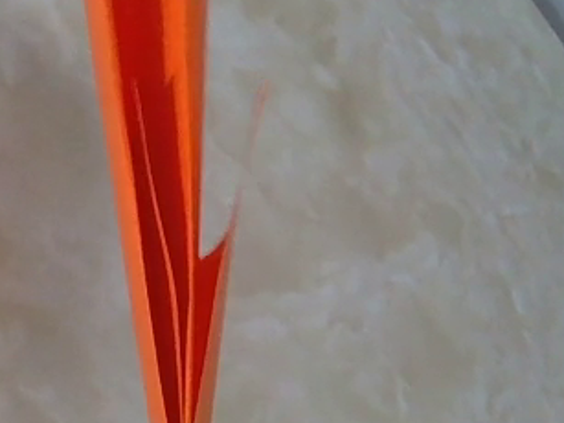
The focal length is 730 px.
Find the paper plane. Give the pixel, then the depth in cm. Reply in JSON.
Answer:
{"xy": [155, 120], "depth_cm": 10.7}

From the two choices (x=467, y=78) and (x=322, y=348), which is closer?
(x=322, y=348)

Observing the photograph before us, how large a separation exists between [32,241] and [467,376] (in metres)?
0.246

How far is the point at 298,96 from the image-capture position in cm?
36.0

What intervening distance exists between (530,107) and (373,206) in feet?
0.609

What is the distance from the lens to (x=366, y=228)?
0.367 metres

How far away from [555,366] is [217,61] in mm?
275

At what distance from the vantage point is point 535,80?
522mm

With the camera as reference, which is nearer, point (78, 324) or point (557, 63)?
point (78, 324)

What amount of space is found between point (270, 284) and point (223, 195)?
0.043 metres

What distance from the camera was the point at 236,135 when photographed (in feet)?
1.070

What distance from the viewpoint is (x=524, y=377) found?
0.424m

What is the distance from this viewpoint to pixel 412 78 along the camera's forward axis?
42.7 centimetres

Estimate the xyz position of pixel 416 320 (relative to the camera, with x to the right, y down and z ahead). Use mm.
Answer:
(67, 56, 374)

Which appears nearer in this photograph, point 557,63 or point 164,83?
point 164,83

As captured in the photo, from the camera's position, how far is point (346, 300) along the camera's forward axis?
344 mm

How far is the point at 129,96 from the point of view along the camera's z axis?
10.8 cm

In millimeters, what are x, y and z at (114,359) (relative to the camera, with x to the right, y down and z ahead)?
(-61, 54, 255)
